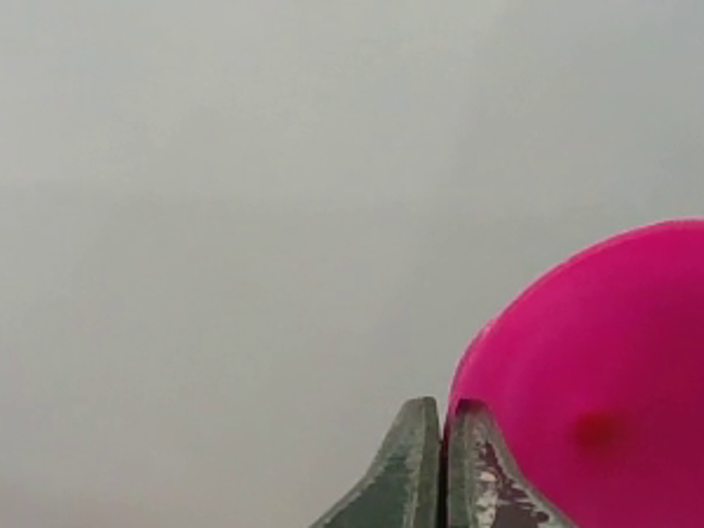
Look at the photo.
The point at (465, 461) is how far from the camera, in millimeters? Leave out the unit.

111

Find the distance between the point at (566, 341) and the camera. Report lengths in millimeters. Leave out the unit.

152

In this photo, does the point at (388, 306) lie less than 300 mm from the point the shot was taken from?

Nope

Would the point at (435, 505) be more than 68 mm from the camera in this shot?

Yep

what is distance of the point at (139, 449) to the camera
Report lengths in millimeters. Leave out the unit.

601

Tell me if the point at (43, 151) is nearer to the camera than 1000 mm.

Yep

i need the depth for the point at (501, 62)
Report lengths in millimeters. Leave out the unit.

673

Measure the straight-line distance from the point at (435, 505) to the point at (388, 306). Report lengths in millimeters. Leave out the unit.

530

